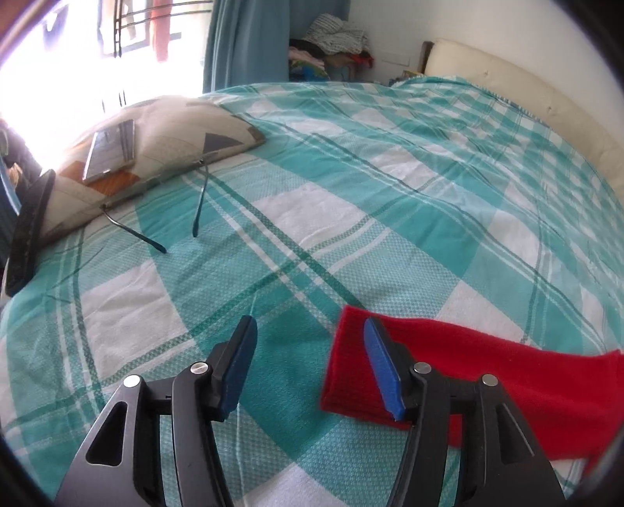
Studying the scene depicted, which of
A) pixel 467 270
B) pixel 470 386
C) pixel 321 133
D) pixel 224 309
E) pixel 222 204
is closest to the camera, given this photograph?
pixel 470 386

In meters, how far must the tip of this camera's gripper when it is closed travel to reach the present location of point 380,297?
0.053

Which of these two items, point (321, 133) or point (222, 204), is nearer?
point (222, 204)

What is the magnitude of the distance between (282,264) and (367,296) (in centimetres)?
6.2

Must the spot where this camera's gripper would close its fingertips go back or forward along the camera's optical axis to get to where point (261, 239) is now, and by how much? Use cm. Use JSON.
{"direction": "forward", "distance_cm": 5.2}

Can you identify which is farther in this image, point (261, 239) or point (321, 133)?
point (321, 133)

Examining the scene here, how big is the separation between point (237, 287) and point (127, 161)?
22.9 centimetres

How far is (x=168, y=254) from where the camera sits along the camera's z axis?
16.7 cm

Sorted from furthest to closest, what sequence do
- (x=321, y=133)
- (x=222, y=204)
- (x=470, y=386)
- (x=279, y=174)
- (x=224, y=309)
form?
(x=321, y=133), (x=279, y=174), (x=222, y=204), (x=224, y=309), (x=470, y=386)

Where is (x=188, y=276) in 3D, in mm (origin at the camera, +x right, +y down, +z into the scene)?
(-85, 12, 155)

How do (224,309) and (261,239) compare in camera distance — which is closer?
(224,309)

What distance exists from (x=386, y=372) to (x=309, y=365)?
2.18 inches

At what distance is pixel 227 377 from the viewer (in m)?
0.070

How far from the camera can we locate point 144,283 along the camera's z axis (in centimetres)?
14.6

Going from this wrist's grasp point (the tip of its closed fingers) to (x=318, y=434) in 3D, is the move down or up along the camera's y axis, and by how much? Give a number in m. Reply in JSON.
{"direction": "down", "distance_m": 0.054}

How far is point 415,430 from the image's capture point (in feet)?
0.162

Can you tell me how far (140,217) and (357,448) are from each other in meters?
0.257

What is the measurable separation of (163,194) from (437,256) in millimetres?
279

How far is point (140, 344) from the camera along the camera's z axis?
0.117m

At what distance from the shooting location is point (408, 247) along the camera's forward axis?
0.184m

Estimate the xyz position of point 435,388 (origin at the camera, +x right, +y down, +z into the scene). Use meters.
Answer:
(0.041, 0.042, 0.062)

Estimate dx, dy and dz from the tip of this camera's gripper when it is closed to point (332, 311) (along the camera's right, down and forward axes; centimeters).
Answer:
(1.4, -0.3, 1.5)

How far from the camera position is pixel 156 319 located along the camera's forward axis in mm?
130

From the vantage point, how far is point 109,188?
20.0 cm

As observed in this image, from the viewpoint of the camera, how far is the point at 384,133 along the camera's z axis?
37.6 centimetres

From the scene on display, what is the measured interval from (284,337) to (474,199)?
11.01 inches

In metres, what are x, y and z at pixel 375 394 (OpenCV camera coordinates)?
(0.034, 0.069, 0.107)
